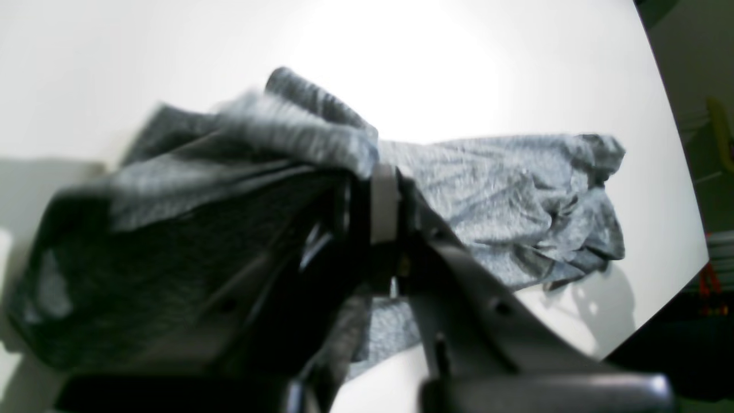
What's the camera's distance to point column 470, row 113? about 29.8 centimetres
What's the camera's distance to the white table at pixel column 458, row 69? about 30.0 centimetres
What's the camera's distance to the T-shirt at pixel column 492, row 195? about 26.6 centimetres
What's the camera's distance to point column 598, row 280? about 37.8 centimetres
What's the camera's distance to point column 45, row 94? about 14.7 centimetres
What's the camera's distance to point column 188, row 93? about 17.9 centimetres
